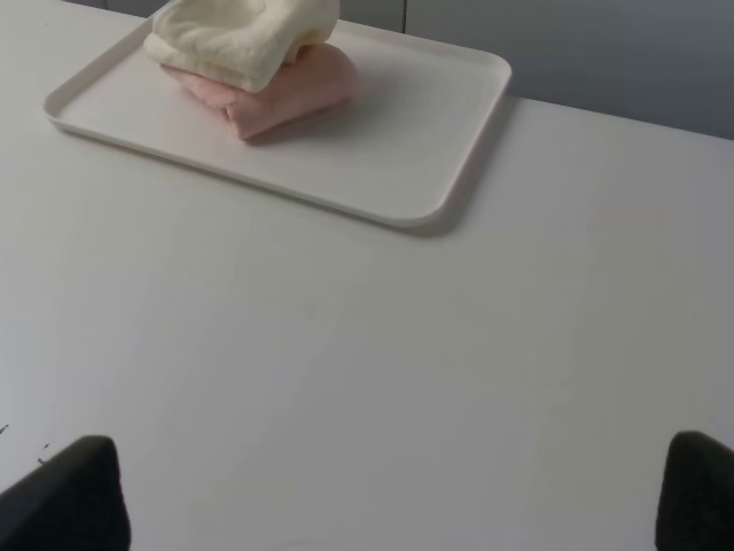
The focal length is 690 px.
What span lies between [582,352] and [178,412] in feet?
0.841

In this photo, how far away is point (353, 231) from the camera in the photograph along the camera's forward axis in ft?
1.718

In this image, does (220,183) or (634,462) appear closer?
(634,462)

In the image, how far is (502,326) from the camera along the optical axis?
1.519ft

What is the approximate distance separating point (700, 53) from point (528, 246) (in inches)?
12.73

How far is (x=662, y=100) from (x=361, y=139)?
1.110 ft

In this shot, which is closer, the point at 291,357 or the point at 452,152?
the point at 291,357

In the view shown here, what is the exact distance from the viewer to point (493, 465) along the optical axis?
396 millimetres

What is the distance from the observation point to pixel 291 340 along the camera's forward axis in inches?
17.86

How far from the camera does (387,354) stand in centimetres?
44.7

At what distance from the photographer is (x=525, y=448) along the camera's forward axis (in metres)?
0.403

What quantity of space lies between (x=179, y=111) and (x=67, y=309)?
232 mm

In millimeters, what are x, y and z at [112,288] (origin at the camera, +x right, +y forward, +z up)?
(-175, 482, -6)

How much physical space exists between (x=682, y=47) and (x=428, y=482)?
0.525 meters

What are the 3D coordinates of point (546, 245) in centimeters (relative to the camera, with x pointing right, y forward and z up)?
(13.5, 51.6, 2.6)

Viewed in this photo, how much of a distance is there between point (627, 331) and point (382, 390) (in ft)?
0.560

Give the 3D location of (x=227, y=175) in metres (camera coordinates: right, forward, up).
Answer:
(-0.112, 0.563, 0.086)

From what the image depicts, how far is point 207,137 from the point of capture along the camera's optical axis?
60.0 cm

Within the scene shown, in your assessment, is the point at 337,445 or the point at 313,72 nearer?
the point at 337,445

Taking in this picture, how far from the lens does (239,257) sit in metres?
0.504

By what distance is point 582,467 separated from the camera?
395 mm
